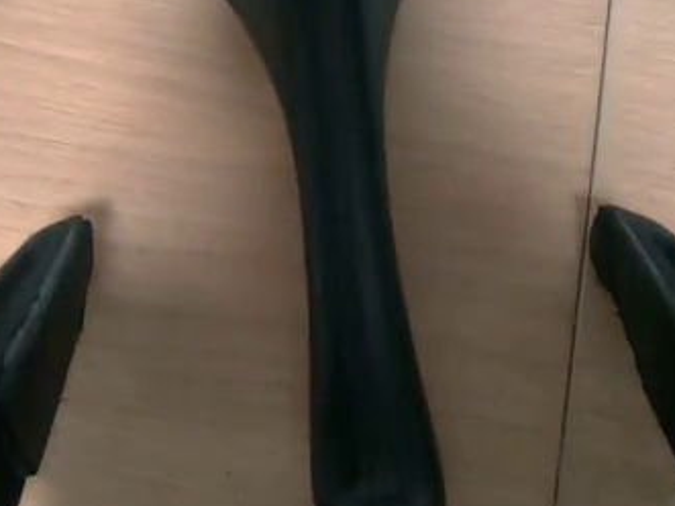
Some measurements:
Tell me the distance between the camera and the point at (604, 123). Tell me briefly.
Roughly 14.2 centimetres from the viewpoint.

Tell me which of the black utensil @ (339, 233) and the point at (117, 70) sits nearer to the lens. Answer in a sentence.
The black utensil @ (339, 233) is in front.

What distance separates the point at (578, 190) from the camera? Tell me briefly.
Around 13.9 centimetres.

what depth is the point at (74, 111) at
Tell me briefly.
Somewhere near 14.4 centimetres.

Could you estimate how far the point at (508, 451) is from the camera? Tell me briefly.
Approximately 12.7 centimetres.

